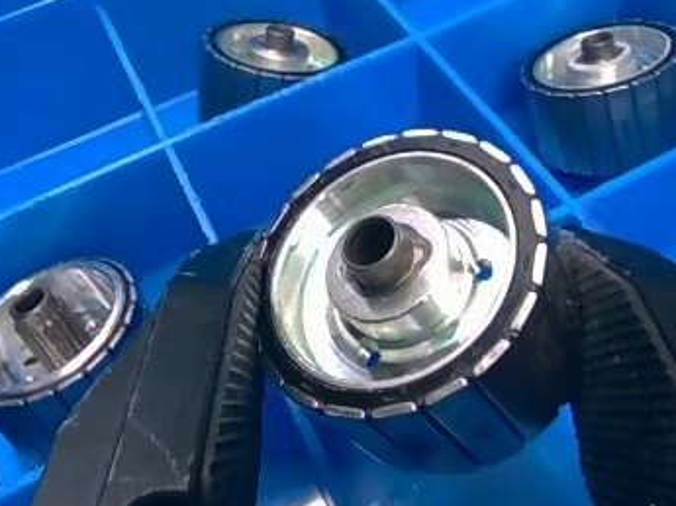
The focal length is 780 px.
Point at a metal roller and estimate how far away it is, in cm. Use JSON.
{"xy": [412, 293], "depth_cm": 8.3}
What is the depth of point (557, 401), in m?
0.086
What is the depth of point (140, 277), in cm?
15.9
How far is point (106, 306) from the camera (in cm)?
13.5
